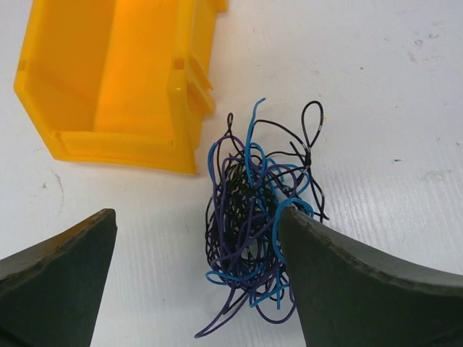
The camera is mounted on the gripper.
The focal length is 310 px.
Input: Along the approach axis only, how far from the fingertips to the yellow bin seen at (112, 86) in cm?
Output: 16.0 cm
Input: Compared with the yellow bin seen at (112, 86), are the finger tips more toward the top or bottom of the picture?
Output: Bottom
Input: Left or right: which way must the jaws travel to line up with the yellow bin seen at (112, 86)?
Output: Left
